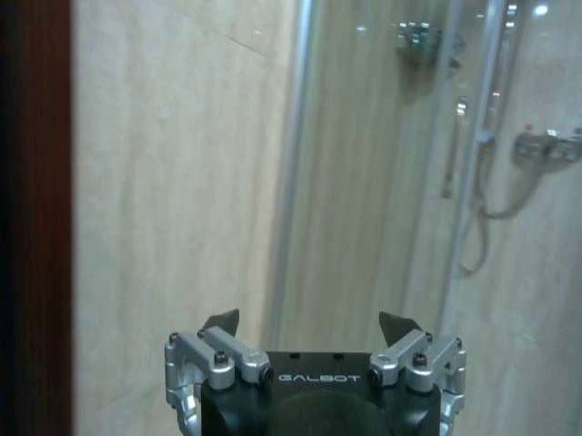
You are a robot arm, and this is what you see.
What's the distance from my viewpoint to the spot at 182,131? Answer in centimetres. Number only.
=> 68.1
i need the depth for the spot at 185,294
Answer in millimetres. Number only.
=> 754
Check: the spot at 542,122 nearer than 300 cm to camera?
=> Yes
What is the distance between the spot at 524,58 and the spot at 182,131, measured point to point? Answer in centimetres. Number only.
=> 125.1
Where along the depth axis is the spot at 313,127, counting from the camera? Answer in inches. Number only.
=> 34.6
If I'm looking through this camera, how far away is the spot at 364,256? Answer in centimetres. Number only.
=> 78.5
